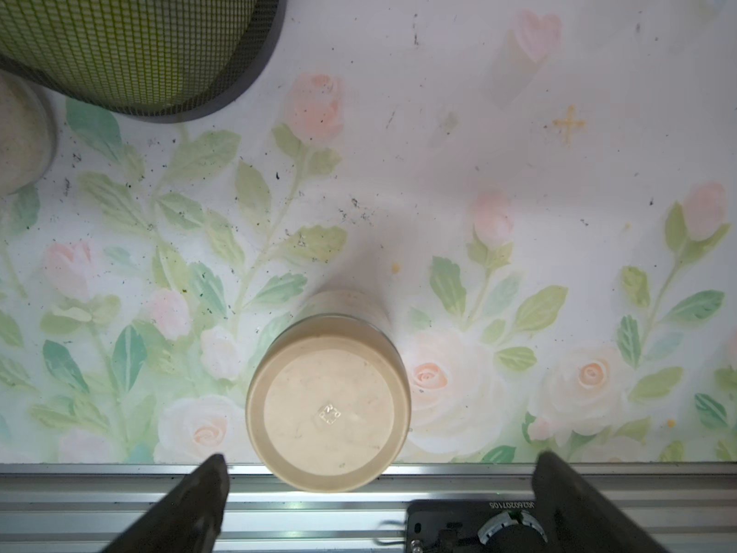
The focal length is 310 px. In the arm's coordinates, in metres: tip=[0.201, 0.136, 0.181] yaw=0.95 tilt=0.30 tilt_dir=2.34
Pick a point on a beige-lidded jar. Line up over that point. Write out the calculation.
Beige-lidded jar: at (329, 392)
Spot straight below the gripper: (376, 378)
Gap right in the picture ≈ -0.023 m
Gap up in the picture ≈ -0.006 m
Picture right, in the arm's axes = (cos(yaw), sin(yaw)) = (cos(0.95), sin(0.95)) = (0.582, 0.813)
Picture up, in the arm's axes = (-sin(yaw), cos(yaw)) = (-0.813, 0.582)
Move = gap right · picture right + gap up · picture up = -0.023 · (0.582, 0.813) + (-0.006) · (-0.813, 0.582) = (-0.009, -0.022) m
Goal = tip + move = (0.201, 0.136) + (-0.009, -0.022) = (0.192, 0.114) m
Length of the move = √((-0.009)² + (-0.022)²) = 0.024 m
Lined up already (within 0.02 m)? 0.024 ≥ 0.02, so no
